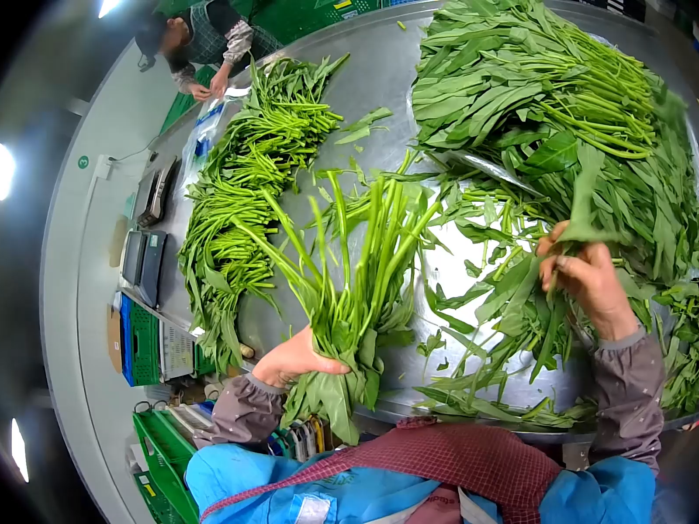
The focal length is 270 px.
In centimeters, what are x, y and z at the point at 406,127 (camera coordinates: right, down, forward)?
(11.8, -29.0, 51.3)

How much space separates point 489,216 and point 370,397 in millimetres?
343

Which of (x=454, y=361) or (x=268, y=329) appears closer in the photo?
(x=454, y=361)

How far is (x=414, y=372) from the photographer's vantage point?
42.9cm

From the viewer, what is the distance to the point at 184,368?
1.514 metres

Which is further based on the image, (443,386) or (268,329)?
(268,329)

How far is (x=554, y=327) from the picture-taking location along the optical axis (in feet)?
0.951

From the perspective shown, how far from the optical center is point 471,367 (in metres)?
0.383

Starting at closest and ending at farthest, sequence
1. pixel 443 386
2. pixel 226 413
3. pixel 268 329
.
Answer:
pixel 226 413, pixel 443 386, pixel 268 329

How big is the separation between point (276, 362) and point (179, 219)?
3.313ft

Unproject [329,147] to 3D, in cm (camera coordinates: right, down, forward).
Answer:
(-5.0, -27.7, 60.5)

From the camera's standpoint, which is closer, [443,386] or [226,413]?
[226,413]

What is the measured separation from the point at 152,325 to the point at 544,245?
192.7 centimetres

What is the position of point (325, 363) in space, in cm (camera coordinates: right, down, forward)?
(-3.0, 12.3, 30.9)

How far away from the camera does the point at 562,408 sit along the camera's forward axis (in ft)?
0.943

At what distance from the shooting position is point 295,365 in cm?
32.0

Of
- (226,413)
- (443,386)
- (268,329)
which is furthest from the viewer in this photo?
(268,329)

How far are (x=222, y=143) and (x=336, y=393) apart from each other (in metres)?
0.665

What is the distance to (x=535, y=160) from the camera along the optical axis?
0.269 meters

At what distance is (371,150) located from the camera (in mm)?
539

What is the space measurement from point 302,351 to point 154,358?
5.604ft

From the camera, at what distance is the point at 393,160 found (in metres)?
0.511

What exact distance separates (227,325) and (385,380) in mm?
414
